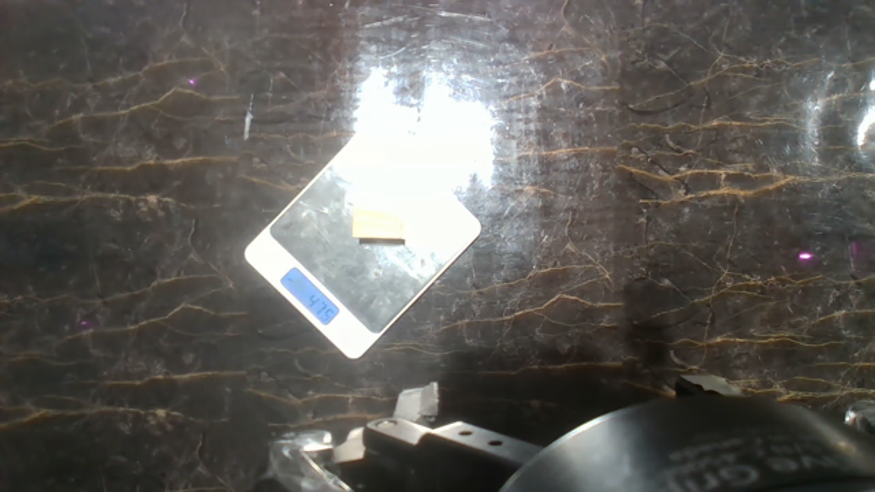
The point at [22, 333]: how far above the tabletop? Its height is 0.0 in.
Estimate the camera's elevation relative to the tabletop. The camera is at 16.7 in.
